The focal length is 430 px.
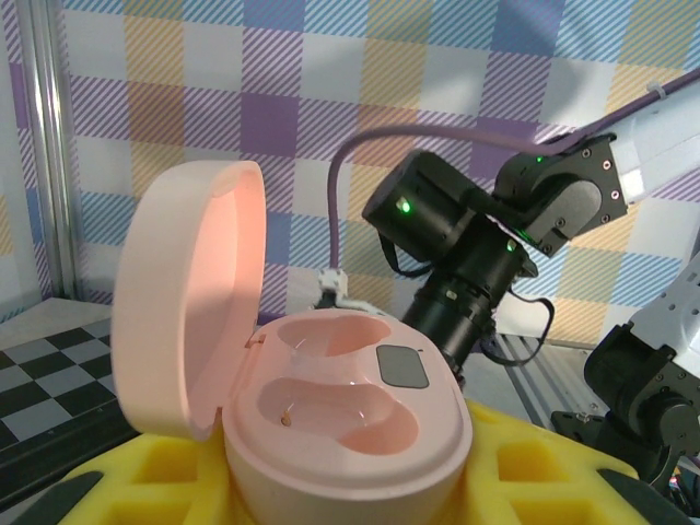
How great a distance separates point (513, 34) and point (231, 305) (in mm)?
649

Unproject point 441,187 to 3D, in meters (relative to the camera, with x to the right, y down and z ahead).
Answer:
(0.069, -0.054, 0.302)

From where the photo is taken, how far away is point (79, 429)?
362 mm

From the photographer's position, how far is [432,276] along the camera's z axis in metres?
0.329

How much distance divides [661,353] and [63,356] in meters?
0.573

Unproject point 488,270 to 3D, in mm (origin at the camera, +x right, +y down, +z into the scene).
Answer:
(105, 5, 310)

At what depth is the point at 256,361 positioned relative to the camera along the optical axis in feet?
0.249

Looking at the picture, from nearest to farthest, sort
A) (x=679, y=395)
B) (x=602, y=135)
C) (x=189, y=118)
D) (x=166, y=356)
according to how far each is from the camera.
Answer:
1. (x=166, y=356)
2. (x=602, y=135)
3. (x=679, y=395)
4. (x=189, y=118)

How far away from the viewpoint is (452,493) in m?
0.062

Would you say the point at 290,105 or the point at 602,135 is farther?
the point at 290,105

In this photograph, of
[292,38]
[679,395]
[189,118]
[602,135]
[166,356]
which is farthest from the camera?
[189,118]

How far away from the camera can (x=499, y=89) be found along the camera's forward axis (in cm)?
61.4

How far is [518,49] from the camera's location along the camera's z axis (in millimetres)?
597

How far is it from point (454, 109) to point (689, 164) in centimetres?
37.6

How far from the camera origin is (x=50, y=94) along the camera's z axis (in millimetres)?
634

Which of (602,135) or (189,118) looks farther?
(189,118)

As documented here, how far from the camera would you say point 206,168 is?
6.5cm

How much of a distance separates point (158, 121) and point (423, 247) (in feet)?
1.752

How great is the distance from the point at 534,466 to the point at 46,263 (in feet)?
2.689

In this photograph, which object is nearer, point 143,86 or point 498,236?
point 498,236

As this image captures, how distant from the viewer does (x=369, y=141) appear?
2.125 feet

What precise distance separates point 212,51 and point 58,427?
1.715 feet

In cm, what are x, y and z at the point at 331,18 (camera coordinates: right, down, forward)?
(-1.7, -34.7, 60.1)
